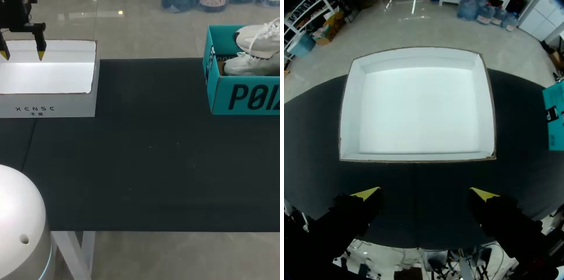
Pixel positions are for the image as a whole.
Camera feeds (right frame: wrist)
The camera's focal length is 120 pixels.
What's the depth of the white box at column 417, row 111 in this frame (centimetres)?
35.4 centimetres.

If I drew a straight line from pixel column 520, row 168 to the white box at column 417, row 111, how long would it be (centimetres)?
41.6 centimetres.

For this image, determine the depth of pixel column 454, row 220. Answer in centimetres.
34.2 centimetres.

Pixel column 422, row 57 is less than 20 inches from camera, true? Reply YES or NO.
YES.

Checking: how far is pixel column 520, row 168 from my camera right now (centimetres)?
33.9 centimetres.

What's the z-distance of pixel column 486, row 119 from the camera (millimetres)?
288 millimetres.

